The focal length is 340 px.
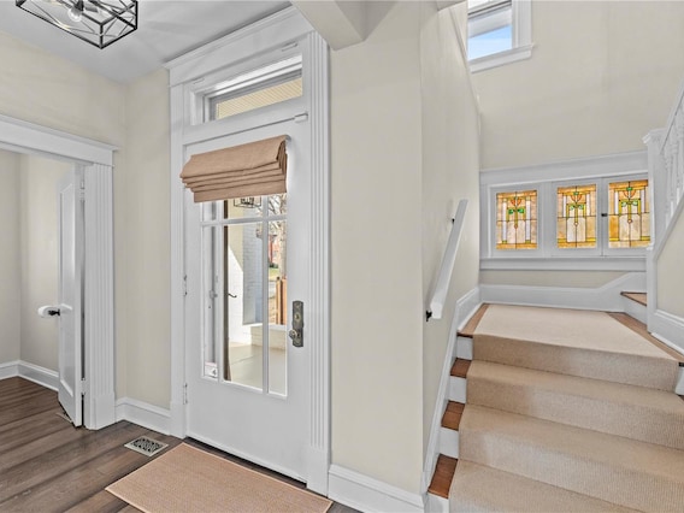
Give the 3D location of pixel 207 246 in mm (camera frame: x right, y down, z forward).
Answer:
(-903, -69, 2274)

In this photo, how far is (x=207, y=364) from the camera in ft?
7.42

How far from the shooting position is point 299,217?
73.8 inches

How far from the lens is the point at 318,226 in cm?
180

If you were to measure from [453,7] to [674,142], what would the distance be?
1667 mm

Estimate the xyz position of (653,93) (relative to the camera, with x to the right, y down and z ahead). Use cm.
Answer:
(298, -157, 328)

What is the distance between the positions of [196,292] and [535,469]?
84.5 inches

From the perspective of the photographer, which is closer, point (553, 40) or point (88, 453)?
point (88, 453)

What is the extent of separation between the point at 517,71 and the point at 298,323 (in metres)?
3.84

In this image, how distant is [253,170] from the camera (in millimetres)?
1911

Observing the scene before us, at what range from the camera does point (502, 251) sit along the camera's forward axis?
3995 mm

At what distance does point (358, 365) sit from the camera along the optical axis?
66.6 inches

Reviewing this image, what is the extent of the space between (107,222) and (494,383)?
2.87 metres

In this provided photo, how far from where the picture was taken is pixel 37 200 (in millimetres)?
3468

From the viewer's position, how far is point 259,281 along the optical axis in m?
2.07

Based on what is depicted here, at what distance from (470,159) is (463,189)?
57cm

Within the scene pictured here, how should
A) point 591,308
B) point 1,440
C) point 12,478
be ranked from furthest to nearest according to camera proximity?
point 591,308 → point 1,440 → point 12,478

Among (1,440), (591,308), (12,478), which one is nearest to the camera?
(12,478)

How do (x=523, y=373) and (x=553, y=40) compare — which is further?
(x=553, y=40)

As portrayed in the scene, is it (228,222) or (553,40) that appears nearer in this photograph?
(228,222)

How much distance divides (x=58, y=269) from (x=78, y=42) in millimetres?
1872

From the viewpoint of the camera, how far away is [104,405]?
97.8 inches

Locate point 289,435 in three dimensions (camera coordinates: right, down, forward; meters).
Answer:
(-0.30, 1.00, 1.91)
